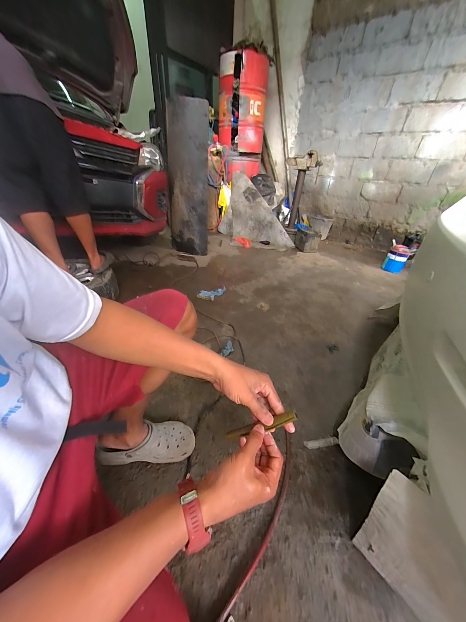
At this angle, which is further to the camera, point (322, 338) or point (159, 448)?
point (322, 338)

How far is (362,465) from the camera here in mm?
604

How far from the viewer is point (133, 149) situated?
1382mm

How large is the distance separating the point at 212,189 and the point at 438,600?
3011mm

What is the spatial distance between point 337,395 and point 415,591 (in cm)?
52.3

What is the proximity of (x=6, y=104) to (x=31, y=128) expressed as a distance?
0.085 meters

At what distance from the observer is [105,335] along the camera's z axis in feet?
1.138

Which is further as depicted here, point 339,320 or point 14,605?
point 339,320

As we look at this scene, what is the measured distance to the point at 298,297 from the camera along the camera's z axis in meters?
1.554

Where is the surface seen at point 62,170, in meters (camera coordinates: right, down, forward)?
(-0.817, -0.675, 1.039)

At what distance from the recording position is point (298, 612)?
455 millimetres

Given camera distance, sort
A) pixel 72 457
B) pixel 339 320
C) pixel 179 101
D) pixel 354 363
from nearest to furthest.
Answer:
pixel 72 457
pixel 354 363
pixel 339 320
pixel 179 101

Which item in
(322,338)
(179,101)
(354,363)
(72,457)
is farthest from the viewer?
(179,101)

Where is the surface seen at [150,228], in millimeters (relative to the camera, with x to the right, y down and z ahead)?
(-621, -619, 1633)

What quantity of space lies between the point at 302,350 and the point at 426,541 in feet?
2.374

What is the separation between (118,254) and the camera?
1882 mm

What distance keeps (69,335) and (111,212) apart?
137.6 cm

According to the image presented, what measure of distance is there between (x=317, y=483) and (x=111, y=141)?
1.966m

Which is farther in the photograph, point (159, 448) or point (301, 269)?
point (301, 269)

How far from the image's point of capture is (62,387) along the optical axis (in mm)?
366

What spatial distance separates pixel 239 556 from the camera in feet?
1.689

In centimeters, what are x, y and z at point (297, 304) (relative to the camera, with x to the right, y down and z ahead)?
(43.6, -4.0, 145.2)

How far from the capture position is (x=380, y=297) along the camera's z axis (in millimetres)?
1635
